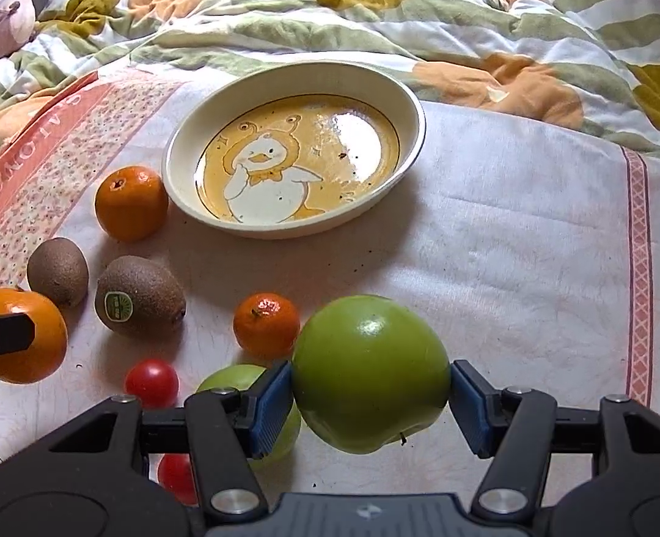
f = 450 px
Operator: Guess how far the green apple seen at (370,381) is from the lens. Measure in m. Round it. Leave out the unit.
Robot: 0.12
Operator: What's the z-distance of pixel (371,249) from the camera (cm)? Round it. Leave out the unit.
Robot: 30
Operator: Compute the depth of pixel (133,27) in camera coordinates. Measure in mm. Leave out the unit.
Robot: 1010
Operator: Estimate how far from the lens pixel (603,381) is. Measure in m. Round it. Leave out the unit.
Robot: 0.22
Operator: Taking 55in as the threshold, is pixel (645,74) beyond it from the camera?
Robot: no
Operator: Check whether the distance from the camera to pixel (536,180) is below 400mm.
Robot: yes
